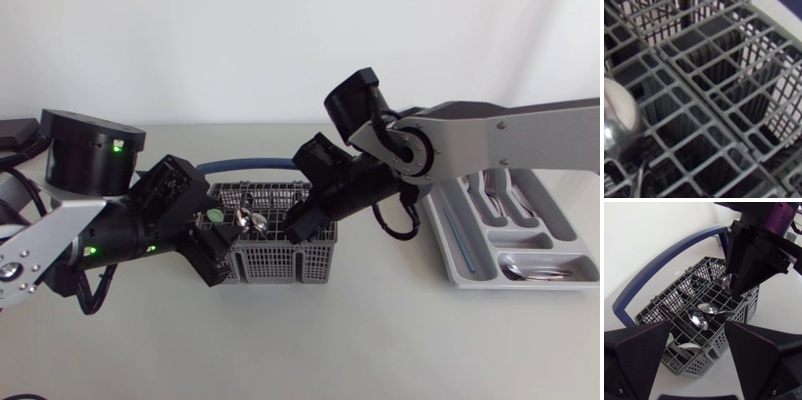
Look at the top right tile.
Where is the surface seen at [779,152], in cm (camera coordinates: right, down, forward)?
(3.6, 2.5, 14.1)

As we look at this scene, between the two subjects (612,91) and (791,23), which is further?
(791,23)

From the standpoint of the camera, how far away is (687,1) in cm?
20.3

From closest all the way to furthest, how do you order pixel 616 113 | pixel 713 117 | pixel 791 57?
pixel 616 113, pixel 713 117, pixel 791 57

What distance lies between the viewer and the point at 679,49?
6.85 inches

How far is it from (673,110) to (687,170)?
0.03 meters

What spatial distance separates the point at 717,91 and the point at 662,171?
0.158 feet

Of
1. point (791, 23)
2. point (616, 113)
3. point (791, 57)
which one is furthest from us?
point (791, 23)

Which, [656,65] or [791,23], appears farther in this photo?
[791,23]

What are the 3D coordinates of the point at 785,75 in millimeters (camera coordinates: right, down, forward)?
(45, -13, 164)

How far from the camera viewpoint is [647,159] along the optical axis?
0.447ft

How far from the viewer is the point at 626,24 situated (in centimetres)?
18.1

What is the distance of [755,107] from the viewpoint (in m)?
0.16

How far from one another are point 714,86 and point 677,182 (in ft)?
0.17

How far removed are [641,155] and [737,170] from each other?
4.4 cm

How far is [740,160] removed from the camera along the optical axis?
5.37 inches

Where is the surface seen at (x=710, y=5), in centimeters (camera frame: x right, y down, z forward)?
(0.6, -6.0, 19.5)

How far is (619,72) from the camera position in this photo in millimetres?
163

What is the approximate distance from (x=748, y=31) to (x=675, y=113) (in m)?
0.07

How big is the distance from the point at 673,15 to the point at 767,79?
0.07m

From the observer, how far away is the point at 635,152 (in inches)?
5.28

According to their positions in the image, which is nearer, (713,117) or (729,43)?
(713,117)

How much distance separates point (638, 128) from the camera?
132 mm
